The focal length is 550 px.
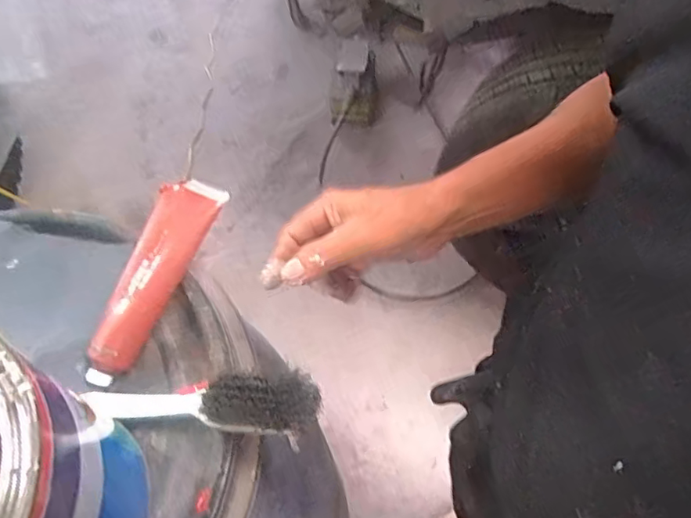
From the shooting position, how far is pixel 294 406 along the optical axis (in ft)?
1.24

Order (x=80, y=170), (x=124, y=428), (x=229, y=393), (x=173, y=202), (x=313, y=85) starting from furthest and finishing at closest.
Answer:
1. (x=313, y=85)
2. (x=80, y=170)
3. (x=173, y=202)
4. (x=124, y=428)
5. (x=229, y=393)

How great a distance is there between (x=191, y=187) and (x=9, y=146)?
139.6cm

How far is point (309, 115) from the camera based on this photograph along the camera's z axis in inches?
80.29

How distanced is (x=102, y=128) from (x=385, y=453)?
4.491ft

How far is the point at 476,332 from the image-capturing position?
151.6 cm

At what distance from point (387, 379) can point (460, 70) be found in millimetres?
1072

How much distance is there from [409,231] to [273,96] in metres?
1.75

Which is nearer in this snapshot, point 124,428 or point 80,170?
point 124,428

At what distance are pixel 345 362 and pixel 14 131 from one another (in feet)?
3.65

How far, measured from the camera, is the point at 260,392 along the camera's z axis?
1.237 ft

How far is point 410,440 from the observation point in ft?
4.46

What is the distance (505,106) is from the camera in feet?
3.31

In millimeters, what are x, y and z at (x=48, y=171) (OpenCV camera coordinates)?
(-888, -262, 1699)

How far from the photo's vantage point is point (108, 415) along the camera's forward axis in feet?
1.40

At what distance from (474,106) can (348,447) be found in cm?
84.2

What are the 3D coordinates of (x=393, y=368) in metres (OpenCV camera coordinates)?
(0.129, 0.292, 1.462)

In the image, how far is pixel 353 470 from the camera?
1.30 metres

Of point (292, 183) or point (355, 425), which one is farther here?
point (292, 183)

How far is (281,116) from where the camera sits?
199.5cm

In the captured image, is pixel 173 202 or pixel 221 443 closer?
pixel 221 443

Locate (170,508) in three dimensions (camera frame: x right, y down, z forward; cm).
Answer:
(-12.3, 17.6, 39.4)

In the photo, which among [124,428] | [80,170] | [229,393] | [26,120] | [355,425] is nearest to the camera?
[229,393]
